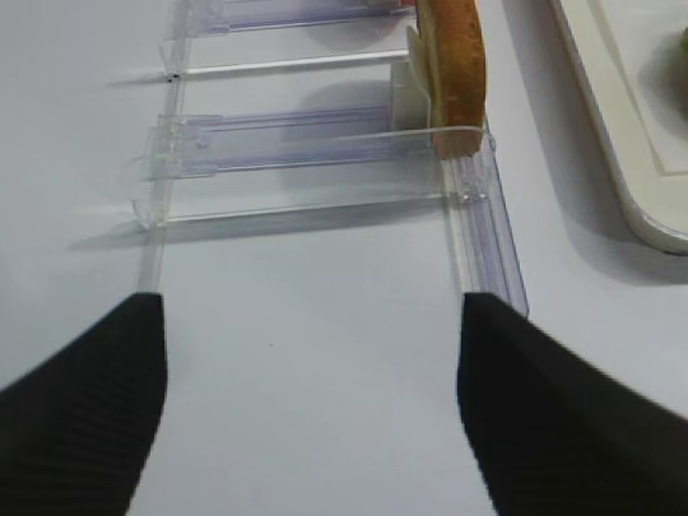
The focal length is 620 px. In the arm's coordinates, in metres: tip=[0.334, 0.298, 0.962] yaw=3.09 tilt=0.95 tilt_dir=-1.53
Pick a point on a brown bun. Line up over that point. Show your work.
Brown bun: at (452, 43)
Where the gripper would land: (358, 473)
Error right in the image ≈ 0.050 m
Error up in the image ≈ 0.150 m
Image right, in the arm's axes = (cos(yaw), sin(yaw)) = (cos(3.09), sin(3.09)) = (-0.999, 0.052)
Image up, in the arm's axes = (-sin(yaw), cos(yaw)) = (-0.052, -0.999)
Move = error right * image right + error up * image up = 0.050 * (-0.999, 0.052) + 0.150 * (-0.052, -0.999) = (-0.058, -0.147) m
Goal = tip + move = (0.334, 0.298) + (-0.058, -0.147) = (0.276, 0.151) m
Distance to move = sqrt((-0.058)^2 + (-0.147)^2) = 0.158 m
Lined up before moving (within 0.02 m)? 0.158 >= 0.02, so no
